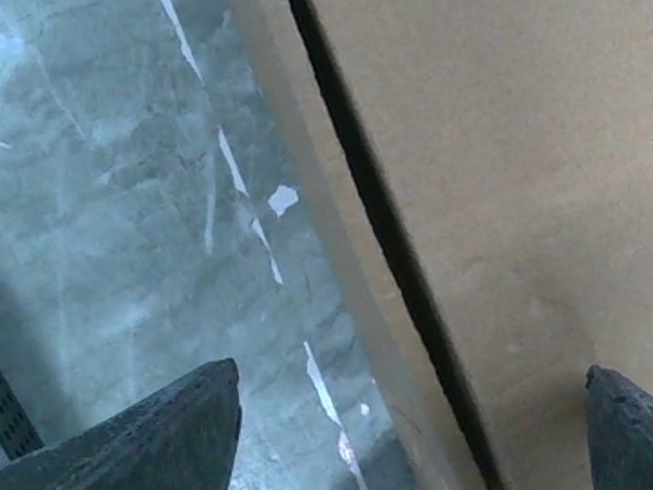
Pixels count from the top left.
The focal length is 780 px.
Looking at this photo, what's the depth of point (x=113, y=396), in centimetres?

~20.1 centimetres

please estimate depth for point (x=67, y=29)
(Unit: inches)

~7.6 inches

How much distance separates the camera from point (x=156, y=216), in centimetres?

~20.0 centimetres

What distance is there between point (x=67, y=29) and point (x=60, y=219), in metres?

~0.044 metres

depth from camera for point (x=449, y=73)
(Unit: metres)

~0.134 metres

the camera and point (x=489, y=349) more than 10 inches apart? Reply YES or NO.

NO

